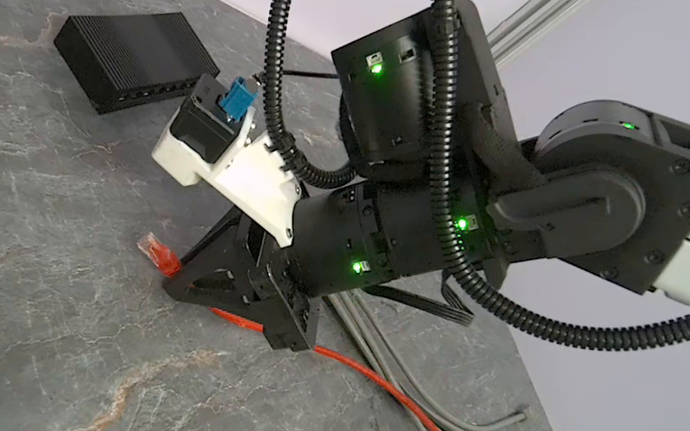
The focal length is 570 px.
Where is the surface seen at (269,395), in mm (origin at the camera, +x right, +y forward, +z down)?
(-56, 412, 124)

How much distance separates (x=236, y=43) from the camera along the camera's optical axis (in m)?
0.64

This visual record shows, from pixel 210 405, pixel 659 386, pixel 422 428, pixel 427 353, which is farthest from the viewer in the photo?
pixel 659 386

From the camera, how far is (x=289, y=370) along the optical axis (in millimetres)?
441

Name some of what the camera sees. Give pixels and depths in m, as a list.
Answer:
- black switch [135, 58]: 0.441 m

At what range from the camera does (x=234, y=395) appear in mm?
385

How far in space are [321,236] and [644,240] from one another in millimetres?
146

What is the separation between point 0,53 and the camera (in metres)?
0.37

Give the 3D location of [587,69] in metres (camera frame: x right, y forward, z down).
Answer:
(0.310, 0.889, -0.179)

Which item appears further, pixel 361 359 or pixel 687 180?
pixel 361 359

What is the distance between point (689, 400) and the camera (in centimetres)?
74.5

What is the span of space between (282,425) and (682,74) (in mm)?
674

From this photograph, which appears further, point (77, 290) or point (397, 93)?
point (77, 290)

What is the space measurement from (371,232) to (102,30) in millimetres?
266

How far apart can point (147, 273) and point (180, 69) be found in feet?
0.60

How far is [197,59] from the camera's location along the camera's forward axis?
19.96 inches

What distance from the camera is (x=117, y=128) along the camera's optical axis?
42.4 centimetres

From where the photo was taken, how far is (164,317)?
371 millimetres
